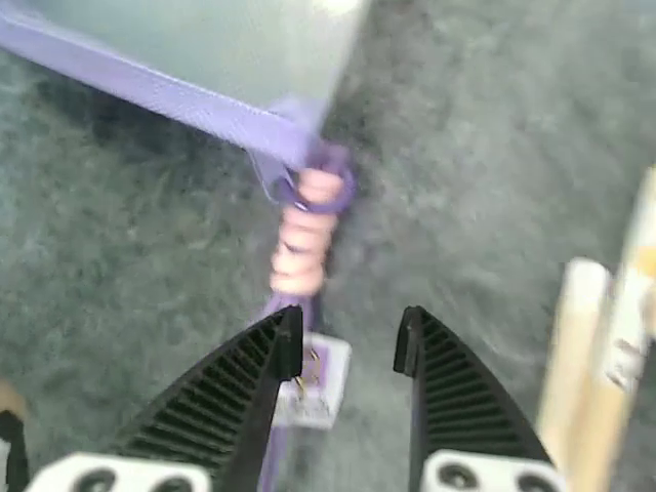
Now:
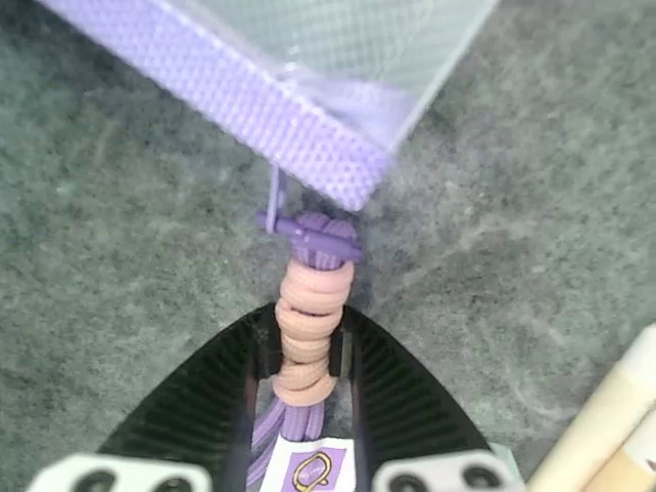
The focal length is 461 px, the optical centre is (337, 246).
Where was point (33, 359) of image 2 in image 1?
[110, 377]
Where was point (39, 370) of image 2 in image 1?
[114, 387]
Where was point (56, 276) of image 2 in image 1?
[127, 302]
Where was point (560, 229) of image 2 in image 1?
[476, 200]
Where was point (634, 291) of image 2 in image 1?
[552, 238]
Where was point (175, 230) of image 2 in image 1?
[206, 250]
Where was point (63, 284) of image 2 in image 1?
[132, 308]
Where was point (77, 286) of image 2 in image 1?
[141, 307]
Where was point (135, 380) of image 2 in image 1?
hidden
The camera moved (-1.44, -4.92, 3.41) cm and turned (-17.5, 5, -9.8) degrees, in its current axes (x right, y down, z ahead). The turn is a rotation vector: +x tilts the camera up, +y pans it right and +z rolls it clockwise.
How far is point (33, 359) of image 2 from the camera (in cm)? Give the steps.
In image 1: (110, 377)
Lens distortion: small
Corrected for the turn = (110, 377) rotated by (17.5, -5, 9.8) degrees = (57, 192)
Parallax in y = 192 - 359 = -167 px
Pixels from centre = 192 - 246 = -54 px
Depth = (focal length · move down - pixels from centre · move ahead) / parallax = (461 · (-4.92) - (-54) · 3.41) / (-167) = (-2268.12 - (-184.14)) / (-167) = -2083.98 / (-167) = 12.5 cm
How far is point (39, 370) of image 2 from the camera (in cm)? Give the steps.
In image 1: (114, 387)
Lens distortion: small
Corrected for the turn = (114, 387) rotated by (17.5, -5, 9.8) degrees = (61, 202)
Parallax in y = 202 - 370 = -168 px
Pixels from centre = 202 - 246 = -44 px
Depth = (focal length · move down - pixels from centre · move ahead) / parallax = (461 · (-4.92) - (-44) · 3.41) / (-168) = (-2268.12 - (-150.04)) / (-168) = -2118.08 / (-168) = 12.6 cm
